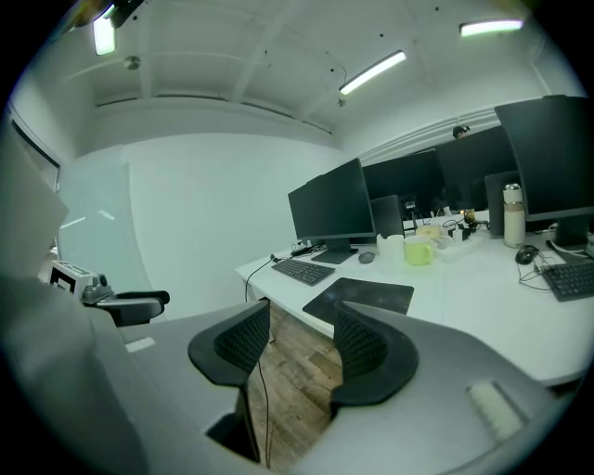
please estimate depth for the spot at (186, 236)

About 134.8 centimeters.

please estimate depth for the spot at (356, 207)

About 54.3 centimeters.

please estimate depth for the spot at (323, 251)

About 90.4 centimeters.

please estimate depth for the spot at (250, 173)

About 188.6 centimeters.

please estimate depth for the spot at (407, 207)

About 69.9 centimeters.

